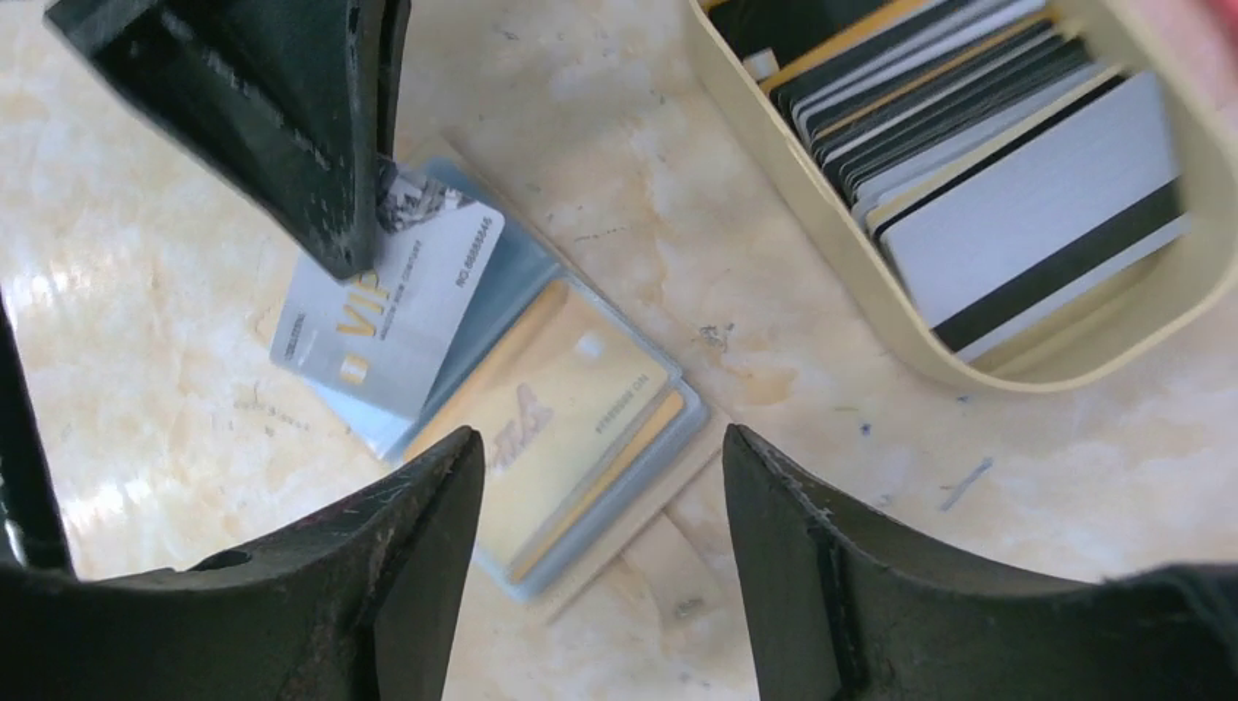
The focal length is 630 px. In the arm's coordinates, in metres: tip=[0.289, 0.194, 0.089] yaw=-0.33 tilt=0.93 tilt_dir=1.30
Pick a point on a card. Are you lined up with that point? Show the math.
Card: pixel (565, 383)
Where the gripper would land, going straight down: (620, 428)
Offset right in the image ≈ -0.019 m
Offset up in the image ≈ 0.015 m
Image right, in the arm's axes = (cos(yaw), sin(yaw)) = (cos(-0.33), sin(-0.33)) = (0.946, -0.324)
Image up, in the arm's axes = (-sin(yaw), cos(yaw)) = (0.324, 0.946)
Move = offset right · image right + offset up · image up = -0.019 · (0.946, -0.324) + 0.015 · (0.324, 0.946) = (-0.013, 0.020) m
Target = tip + move = (0.289, 0.194) + (-0.013, 0.020) = (0.276, 0.214) m
Length of the move = √((-0.013)² + 0.020²) = 0.024 m
Lined up (within 0.02 m)? 0.024 ≥ 0.02, so no
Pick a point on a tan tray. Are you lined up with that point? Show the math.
Tan tray: pixel (1123, 317)
Where the gripper would land, going straight down: (620, 428)
Offset right in the image ≈ 0.163 m
Offset up in the image ≈ 0.037 m
Image right, in the arm's axes = (cos(yaw), sin(yaw)) = (cos(-0.33), sin(-0.33)) = (0.946, -0.324)
Image up, in the arm's axes = (-sin(yaw), cos(yaw)) = (0.324, 0.946)
Move = offset right · image right + offset up · image up = 0.163 · (0.946, -0.324) + 0.037 · (0.324, 0.946) = (0.166, -0.018) m
Target = tip + move = (0.289, 0.194) + (0.166, -0.018) = (0.455, 0.176) m
Length of the move = √(0.166² + (-0.018)²) = 0.167 m
Lined up (within 0.02 m)? 0.167 ≥ 0.02, so no
